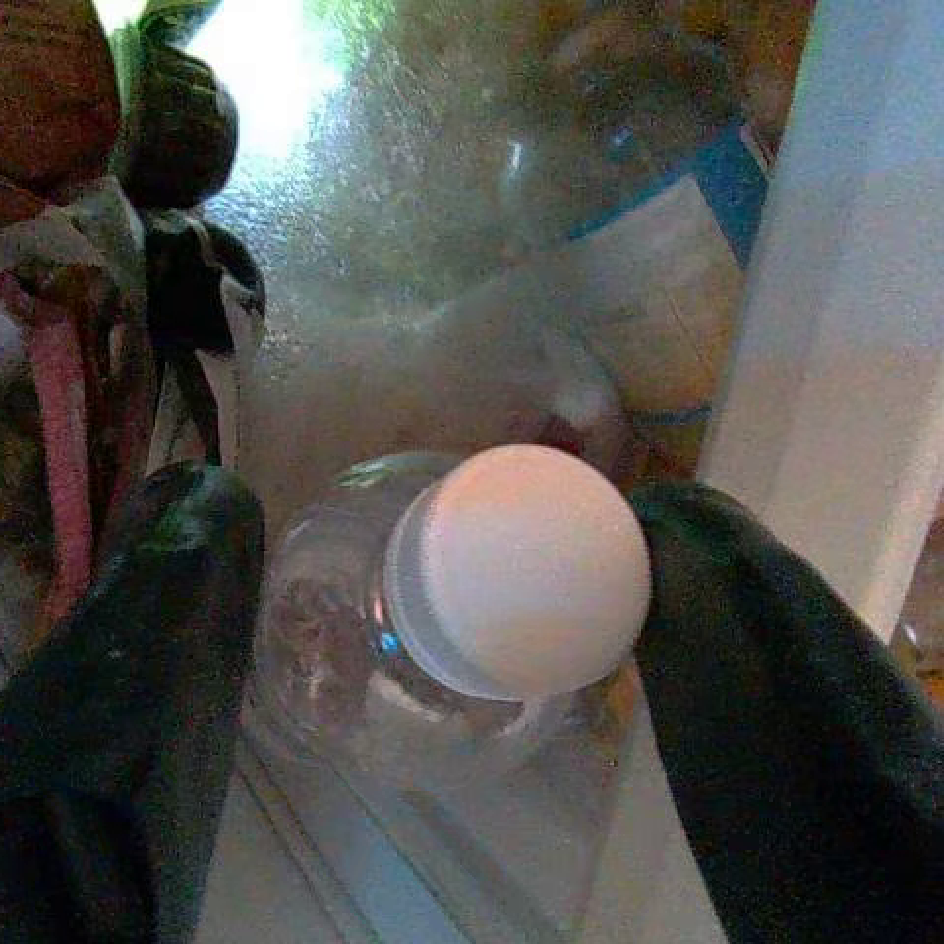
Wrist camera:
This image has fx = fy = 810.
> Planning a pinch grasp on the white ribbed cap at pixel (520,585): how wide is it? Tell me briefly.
About 30 millimeters, judging by the image.
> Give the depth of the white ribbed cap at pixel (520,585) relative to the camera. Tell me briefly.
89 millimeters, roughly.
